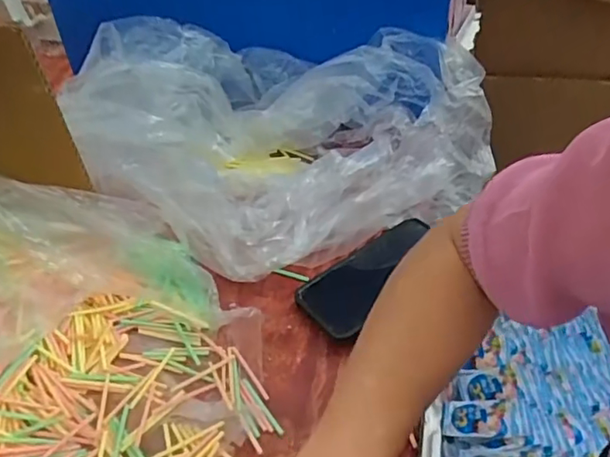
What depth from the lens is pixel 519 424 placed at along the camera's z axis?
83.2 cm

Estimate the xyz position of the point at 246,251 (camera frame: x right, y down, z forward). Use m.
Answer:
(-0.057, 0.022, 0.538)

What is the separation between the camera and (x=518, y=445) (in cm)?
81.2

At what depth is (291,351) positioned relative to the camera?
513 millimetres

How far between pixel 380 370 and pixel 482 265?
0.09 m

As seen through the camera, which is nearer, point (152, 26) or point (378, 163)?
point (378, 163)

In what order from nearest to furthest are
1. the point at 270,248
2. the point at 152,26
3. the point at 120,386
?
the point at 120,386, the point at 270,248, the point at 152,26

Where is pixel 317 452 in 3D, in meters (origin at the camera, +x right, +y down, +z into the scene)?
(0.007, 0.127, 0.316)

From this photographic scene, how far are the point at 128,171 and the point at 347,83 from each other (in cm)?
27.4

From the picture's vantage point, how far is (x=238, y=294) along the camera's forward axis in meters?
0.56

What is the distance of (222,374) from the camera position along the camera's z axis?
48.6cm

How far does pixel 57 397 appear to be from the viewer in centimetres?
47.3

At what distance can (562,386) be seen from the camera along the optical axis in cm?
88.0

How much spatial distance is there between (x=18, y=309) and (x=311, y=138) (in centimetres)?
38.0

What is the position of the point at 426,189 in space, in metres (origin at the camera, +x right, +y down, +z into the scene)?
(0.130, -0.042, 0.596)

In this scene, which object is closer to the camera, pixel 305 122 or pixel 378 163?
pixel 378 163

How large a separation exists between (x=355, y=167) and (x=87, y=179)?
27.5 centimetres

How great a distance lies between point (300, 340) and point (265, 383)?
0.182 feet

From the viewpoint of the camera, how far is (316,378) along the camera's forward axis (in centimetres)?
48.9

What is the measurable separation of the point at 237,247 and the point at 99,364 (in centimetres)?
16.4

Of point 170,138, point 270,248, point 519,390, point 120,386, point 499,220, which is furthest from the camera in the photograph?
point 519,390

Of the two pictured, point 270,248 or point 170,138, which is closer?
point 270,248

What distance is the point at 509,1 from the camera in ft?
3.02
